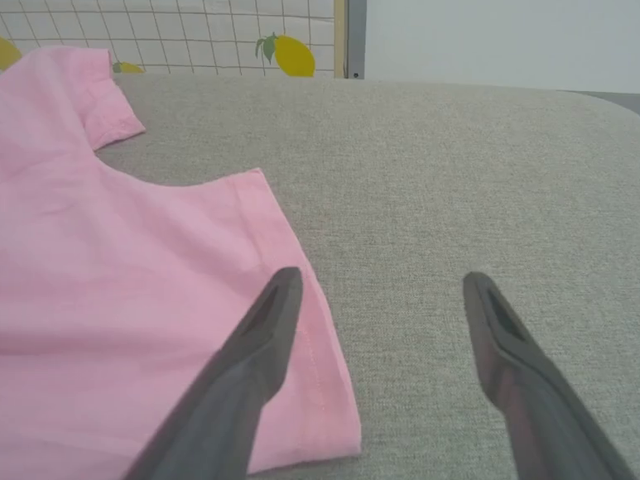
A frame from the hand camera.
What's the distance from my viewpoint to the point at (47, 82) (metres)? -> ~0.308m
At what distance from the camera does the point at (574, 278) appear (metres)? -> ~0.194m
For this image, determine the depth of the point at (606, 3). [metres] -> ~0.876m
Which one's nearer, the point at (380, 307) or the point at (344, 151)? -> The point at (380, 307)
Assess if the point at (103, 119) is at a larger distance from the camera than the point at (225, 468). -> Yes
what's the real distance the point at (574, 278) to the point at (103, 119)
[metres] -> ~0.313m
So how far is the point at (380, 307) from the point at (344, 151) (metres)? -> ~0.130m
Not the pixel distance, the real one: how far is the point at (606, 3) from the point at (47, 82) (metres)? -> ~1.127m
